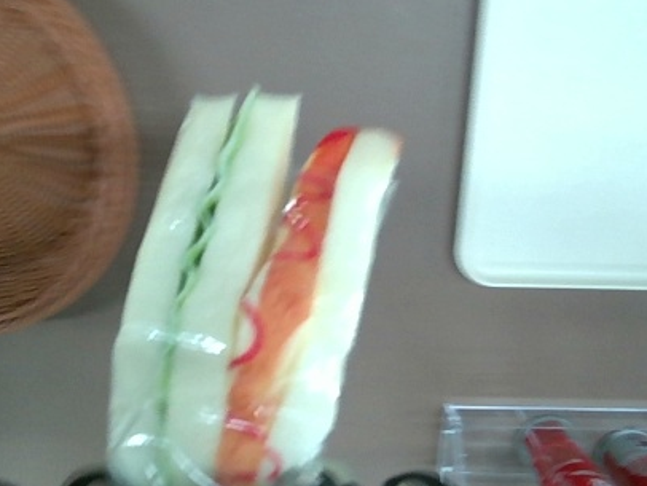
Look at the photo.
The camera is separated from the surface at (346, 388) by 56.0 cm.
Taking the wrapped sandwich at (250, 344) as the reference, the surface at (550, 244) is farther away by 40.2 cm.
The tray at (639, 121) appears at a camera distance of 48.6 cm.
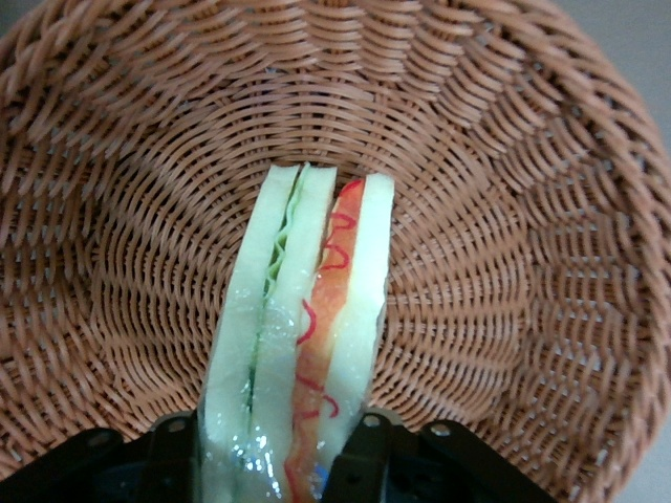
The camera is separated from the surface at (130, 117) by 17.0 cm.
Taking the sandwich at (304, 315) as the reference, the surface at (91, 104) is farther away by 3.0 cm.
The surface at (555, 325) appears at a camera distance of 18.7 cm.
